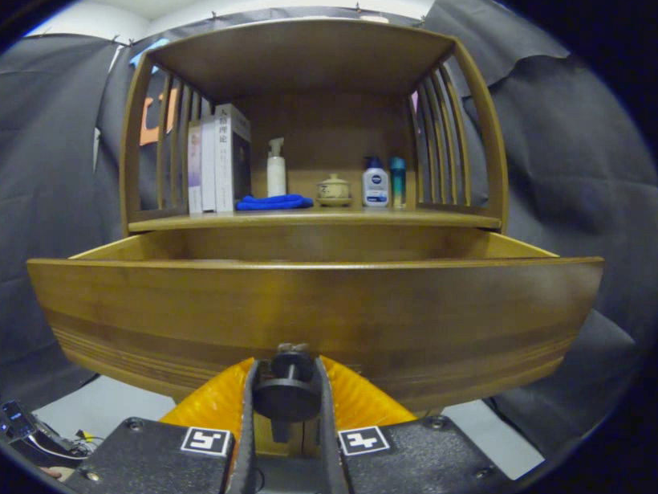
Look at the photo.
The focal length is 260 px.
Q1. How distant is the blue cloth located at x=274, y=202 from the white pump bottle located at x=276, y=171? (in m)
A1. 0.136

Q2. Camera-to-countertop stand books located at x=220, y=163 range? (in m)
A2. 0.518

Q3. Distance from camera: which is greater, the white pump bottle located at x=276, y=171 or the wooden drawer located at x=316, y=312?
A3. white pump bottle

Q4. What's nearer the camera in this picture, the point at x=88, y=140 or the blue cloth located at x=274, y=202?
A4. blue cloth located at x=274, y=202

